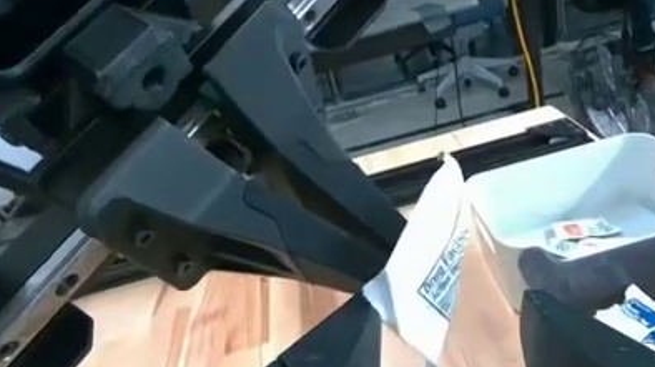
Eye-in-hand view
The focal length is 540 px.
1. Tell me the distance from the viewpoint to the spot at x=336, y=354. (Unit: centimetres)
8 centimetres
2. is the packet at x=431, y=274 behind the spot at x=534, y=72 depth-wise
No
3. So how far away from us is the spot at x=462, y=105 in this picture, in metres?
3.32 metres
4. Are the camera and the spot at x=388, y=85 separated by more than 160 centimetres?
Yes
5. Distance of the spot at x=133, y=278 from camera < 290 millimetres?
No
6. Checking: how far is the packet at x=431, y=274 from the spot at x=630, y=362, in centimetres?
5 centimetres
